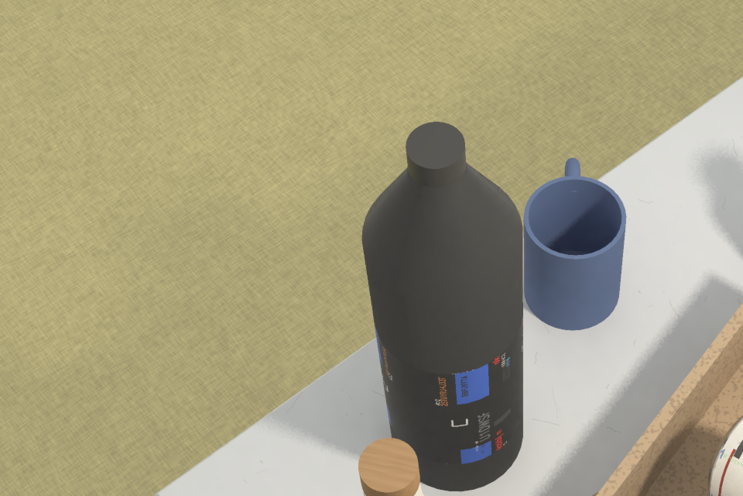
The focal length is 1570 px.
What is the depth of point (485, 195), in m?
0.823
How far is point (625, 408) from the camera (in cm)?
104.7
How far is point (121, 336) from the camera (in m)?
1.823
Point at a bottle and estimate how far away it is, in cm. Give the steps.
Pixel: (449, 311)
Edges: (371, 306), (522, 306)
Size in the image = 522 − 371 = 151 px
True size ≈ 8.5 cm
Distance = focal length × true size ÷ size in the image = 1570 × 8.5 ÷ 151 = 88.4 cm
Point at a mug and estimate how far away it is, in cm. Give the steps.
Pixel: (573, 229)
Edges: (575, 158), (575, 329)
Size in the image = 329 − 158 = 171 px
True size ≈ 11.7 cm
Distance = focal length × true size ÷ size in the image = 1570 × 11.7 ÷ 171 = 107.4 cm
